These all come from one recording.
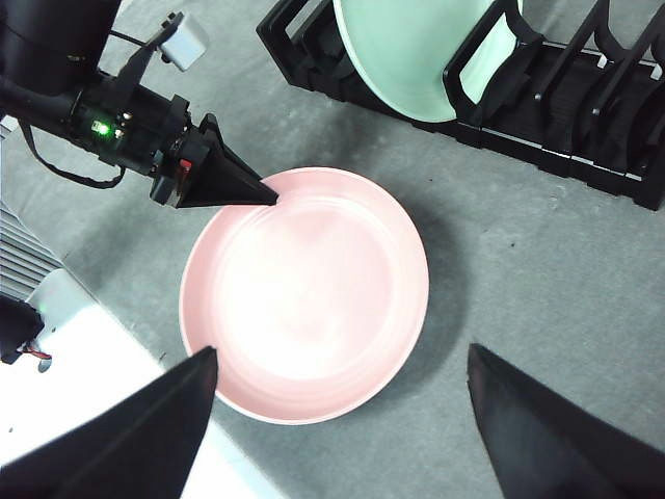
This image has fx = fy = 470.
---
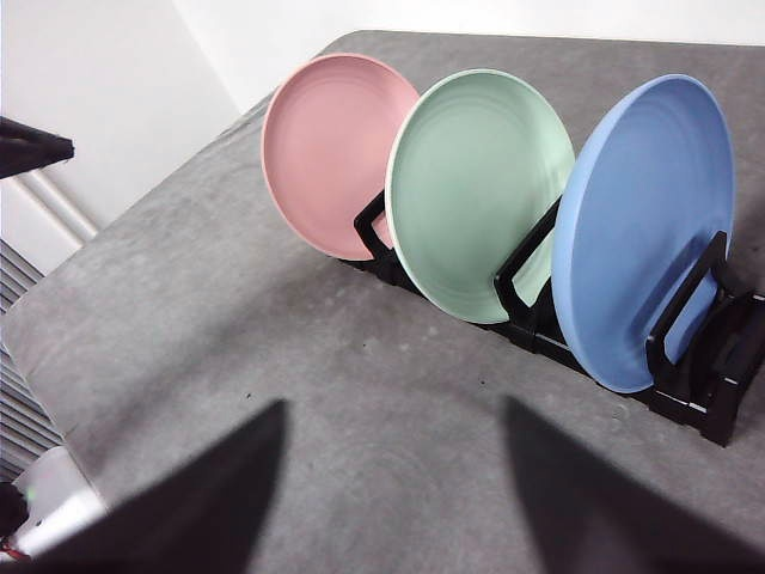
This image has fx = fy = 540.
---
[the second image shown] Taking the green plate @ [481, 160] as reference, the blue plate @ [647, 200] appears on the right side in the photo.
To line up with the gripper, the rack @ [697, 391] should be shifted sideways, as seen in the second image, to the left.
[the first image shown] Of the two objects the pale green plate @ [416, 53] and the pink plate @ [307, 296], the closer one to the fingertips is the pink plate.
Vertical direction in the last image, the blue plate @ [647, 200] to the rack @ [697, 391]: down.
